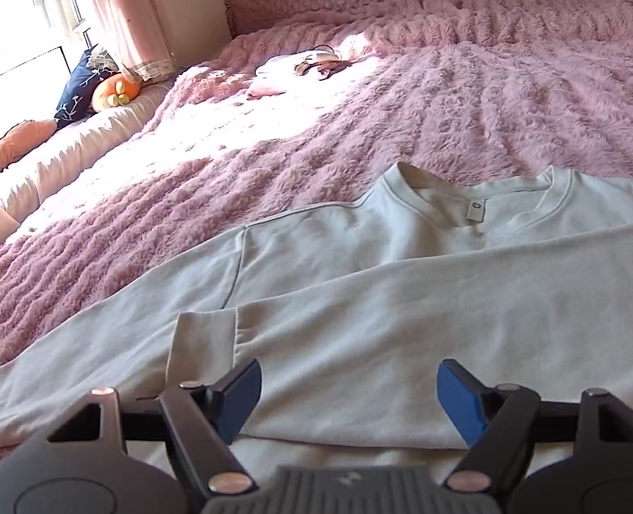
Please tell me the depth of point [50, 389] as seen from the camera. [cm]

Looks like 30.3 cm.

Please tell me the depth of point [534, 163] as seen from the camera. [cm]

Looks like 39.0 cm.

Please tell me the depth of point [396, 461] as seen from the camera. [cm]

Looks like 18.3 cm.

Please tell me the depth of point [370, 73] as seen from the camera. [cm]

Looks like 102.6 cm.

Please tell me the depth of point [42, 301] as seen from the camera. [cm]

Looks like 44.6 cm.

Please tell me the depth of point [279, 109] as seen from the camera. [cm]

Looks like 92.4 cm.

